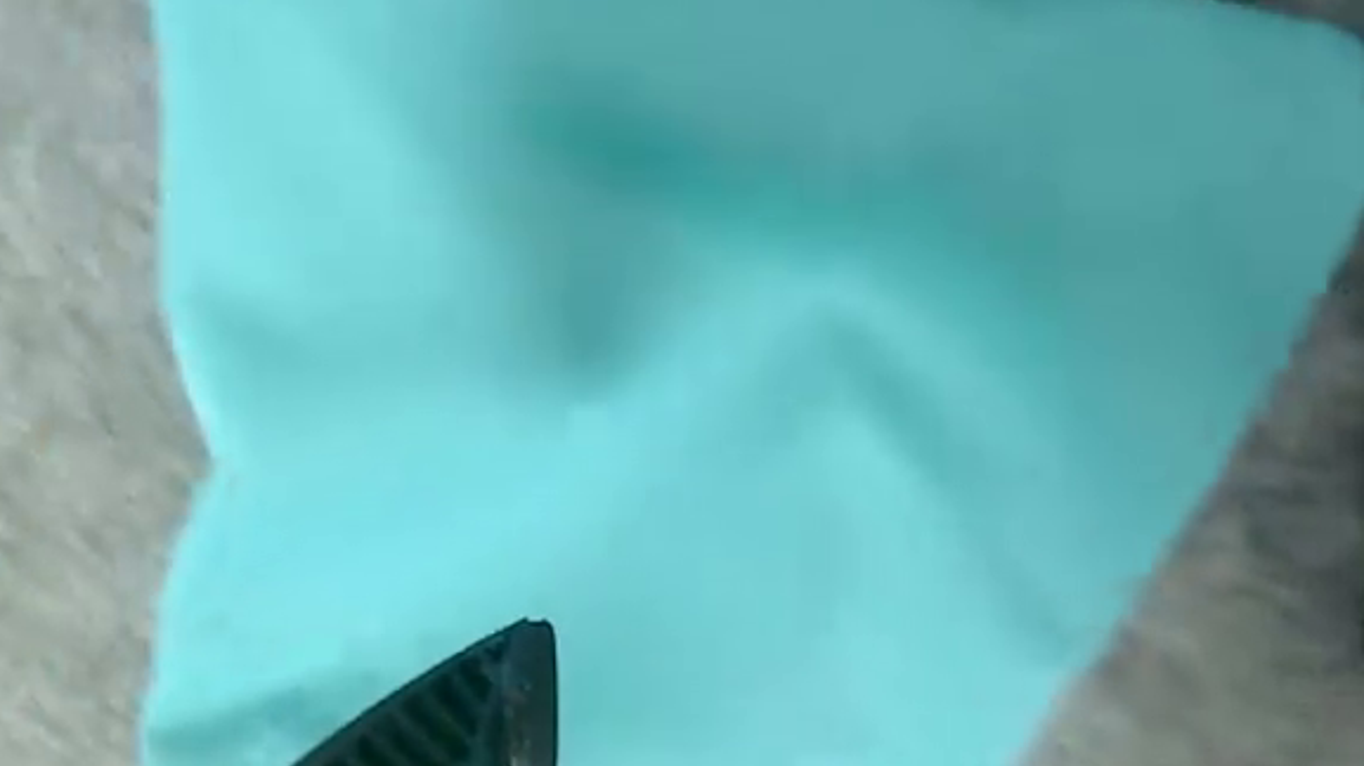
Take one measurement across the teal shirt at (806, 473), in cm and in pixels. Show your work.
Actual size ≈ 16.6 cm
Endpoints: (210, 459), (1210, 484)
Apparent size = √((1210 − 210)² + (484 − 459)²) = 1000 px
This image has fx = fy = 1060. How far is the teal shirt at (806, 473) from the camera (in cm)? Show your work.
Distance = focal length × actual size / apparent size = 1060 × 16.6 / 1000 = 17.6 cm
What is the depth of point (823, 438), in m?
0.17
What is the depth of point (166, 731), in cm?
20.5
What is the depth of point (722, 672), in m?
0.19
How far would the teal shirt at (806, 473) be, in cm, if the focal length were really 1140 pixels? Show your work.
Distance = focal length × actual size / apparent size = 1140 × 16.6 / 1000 = 18.9 cm
